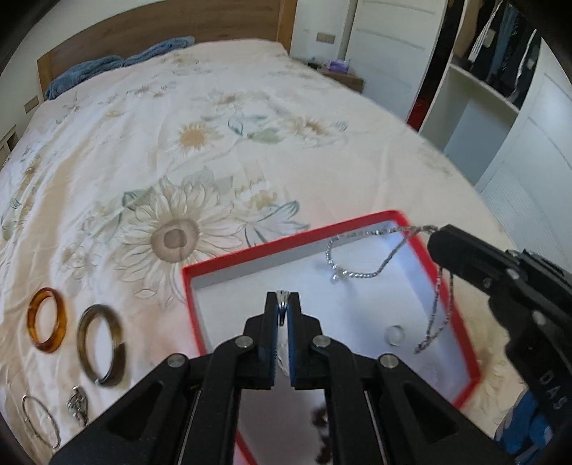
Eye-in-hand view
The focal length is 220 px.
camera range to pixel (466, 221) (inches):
10
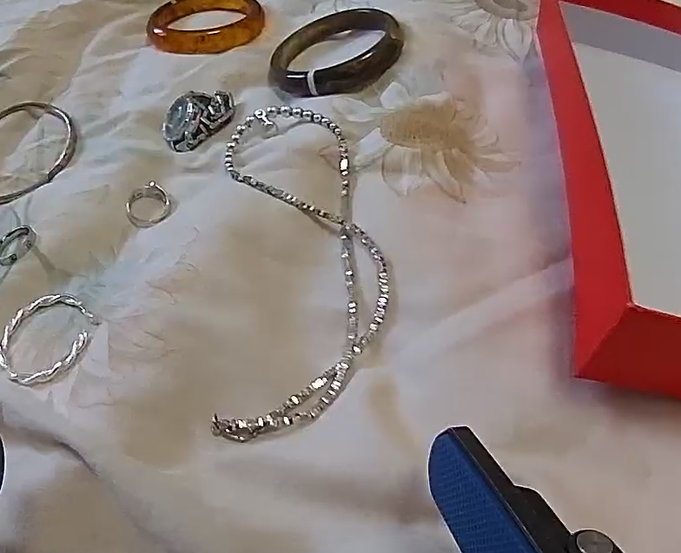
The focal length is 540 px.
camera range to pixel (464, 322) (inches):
7
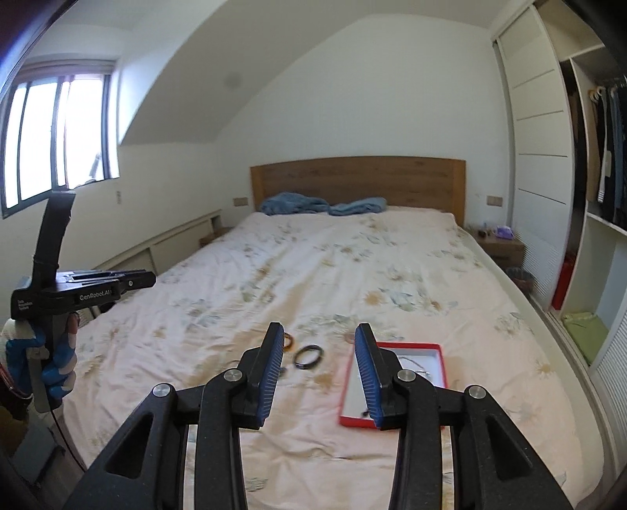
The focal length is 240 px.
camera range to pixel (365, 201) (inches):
65
